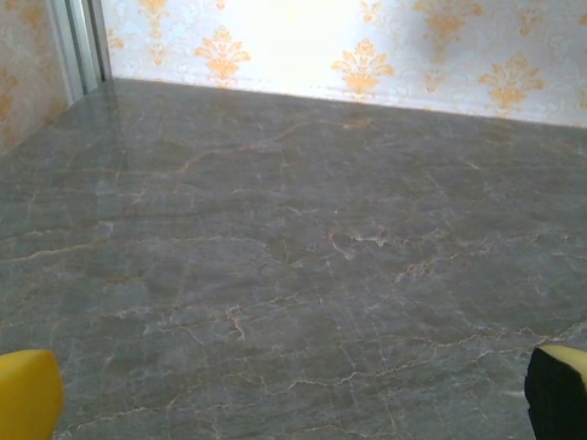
farther from camera (pixel (188, 4) vs pixel (72, 249)) = pixel (188, 4)
pixel (223, 415) z-depth (cm) = 21
pixel (452, 96) depth (cm) = 47
nearer the camera, pixel (40, 213) or pixel (217, 376) = pixel (217, 376)
measured depth of pixel (586, 393) (cm) = 8
